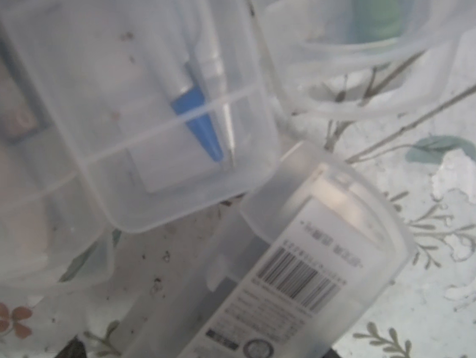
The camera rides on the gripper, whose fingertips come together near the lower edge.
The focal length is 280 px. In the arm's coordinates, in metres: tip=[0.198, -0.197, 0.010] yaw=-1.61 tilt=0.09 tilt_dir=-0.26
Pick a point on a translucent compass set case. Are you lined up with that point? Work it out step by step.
Translucent compass set case: at (266, 295)
Where the gripper would land: (204, 355)
Error right in the image ≈ 0.016 m
Error up in the image ≈ 0.032 m
Image right, in the arm's axes = (cos(yaw), sin(yaw)) = (cos(-1.61), sin(-1.61)) = (-0.039, -0.999)
Image up, in the arm's axes = (-sin(yaw), cos(yaw)) = (0.999, -0.039)
Move = error right · image right + error up · image up = 0.016 · (-0.039, -0.999) + 0.032 · (0.999, -0.039) = (0.031, -0.017) m
Goal = tip + move = (0.198, -0.197) + (0.031, -0.017) = (0.229, -0.214) m
Length of the move = √(0.031² + (-0.017)²) = 0.035 m
Lined up (within 0.02 m)? 0.035 ≥ 0.02, so no
